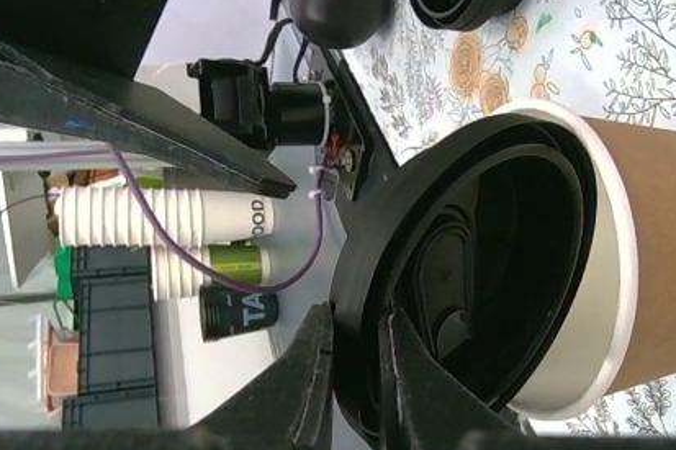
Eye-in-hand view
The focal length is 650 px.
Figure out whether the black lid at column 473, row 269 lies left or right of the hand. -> right
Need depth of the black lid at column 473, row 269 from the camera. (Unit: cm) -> 17.7
